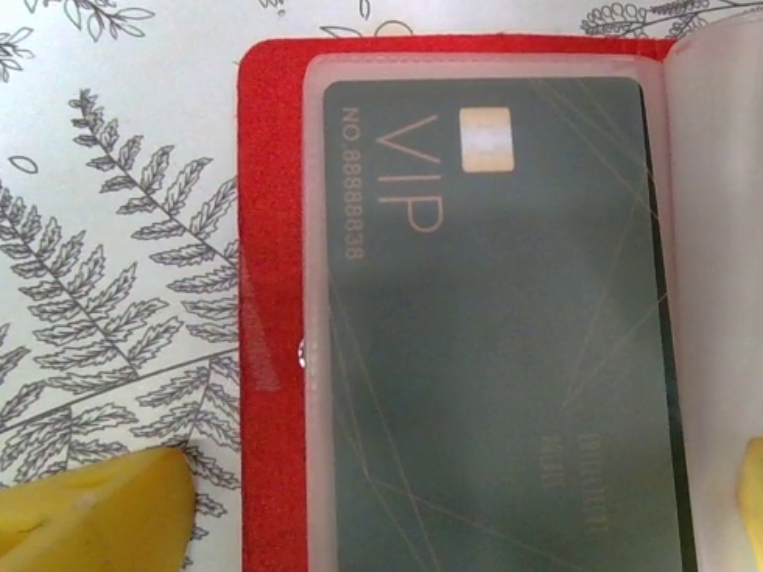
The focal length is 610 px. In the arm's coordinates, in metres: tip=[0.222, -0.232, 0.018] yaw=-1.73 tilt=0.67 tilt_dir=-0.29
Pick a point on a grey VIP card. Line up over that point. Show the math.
Grey VIP card: pixel (511, 465)
Spot straight below the gripper: (463, 474)
Offset right in the image ~ 0.007 m
Offset up in the image ~ 0.001 m
Image right, in the arm's axes = (cos(yaw), sin(yaw)) = (cos(-1.73), sin(-1.73)) = (-0.159, -0.987)
Image up, in the arm's axes = (-sin(yaw), cos(yaw)) = (0.987, -0.159)
Move = offset right * image right + offset up * image up = 0.007 * (-0.159, -0.987) + 0.001 * (0.987, -0.159) = (0.000, -0.007) m
Goal = tip + move = (0.222, -0.232) + (0.000, -0.007) = (0.222, -0.239) m
Distance to move = sqrt(0.000**2 + (-0.007)**2) = 0.007 m
Lined up already (within 0.02 m)? 0.007 < 0.02, so yes
